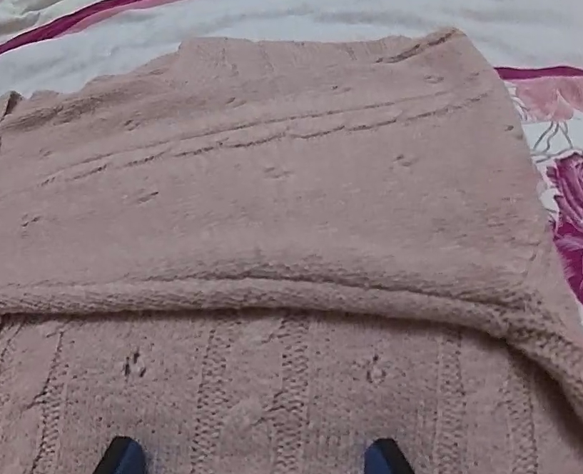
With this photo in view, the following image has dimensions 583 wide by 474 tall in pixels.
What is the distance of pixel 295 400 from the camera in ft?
0.339

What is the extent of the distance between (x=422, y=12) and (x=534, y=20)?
0.285 ft

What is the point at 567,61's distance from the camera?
0.738 feet

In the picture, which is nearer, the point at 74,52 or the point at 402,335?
the point at 402,335

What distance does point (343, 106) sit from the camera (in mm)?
181

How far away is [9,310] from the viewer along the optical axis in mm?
121

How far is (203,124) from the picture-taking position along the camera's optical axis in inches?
7.36

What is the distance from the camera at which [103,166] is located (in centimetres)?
17.4

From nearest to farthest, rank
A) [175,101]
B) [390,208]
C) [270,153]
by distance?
[390,208]
[270,153]
[175,101]

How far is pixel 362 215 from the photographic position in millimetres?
136

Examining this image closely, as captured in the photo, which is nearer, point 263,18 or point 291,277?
point 291,277

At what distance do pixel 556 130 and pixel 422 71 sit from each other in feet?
0.236

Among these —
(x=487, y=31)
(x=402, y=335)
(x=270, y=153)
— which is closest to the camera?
(x=402, y=335)

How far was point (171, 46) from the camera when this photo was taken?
0.283m

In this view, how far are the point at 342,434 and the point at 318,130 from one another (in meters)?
0.116

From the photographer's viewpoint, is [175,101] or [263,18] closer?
[175,101]

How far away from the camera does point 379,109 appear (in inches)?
6.94

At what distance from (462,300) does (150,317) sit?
8.9 centimetres

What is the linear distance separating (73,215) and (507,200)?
156 millimetres

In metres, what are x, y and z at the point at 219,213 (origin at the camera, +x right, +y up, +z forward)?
(-0.024, 0.008, 0.145)

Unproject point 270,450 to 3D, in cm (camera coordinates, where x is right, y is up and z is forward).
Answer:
(-0.4, -5.0, 9.4)

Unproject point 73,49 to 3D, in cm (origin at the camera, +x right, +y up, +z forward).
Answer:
(-17.9, 17.3, 32.3)

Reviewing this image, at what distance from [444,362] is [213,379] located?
0.062 meters
